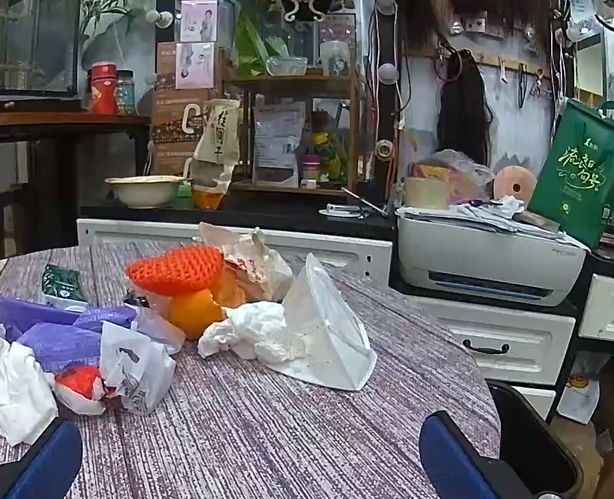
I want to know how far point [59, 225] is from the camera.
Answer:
about 1402 mm
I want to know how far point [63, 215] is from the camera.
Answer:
about 1409 mm
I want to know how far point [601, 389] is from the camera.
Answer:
about 1063 mm
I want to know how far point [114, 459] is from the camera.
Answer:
about 216 mm
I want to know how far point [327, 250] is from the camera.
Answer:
about 879 mm
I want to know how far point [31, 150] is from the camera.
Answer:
about 1365 mm
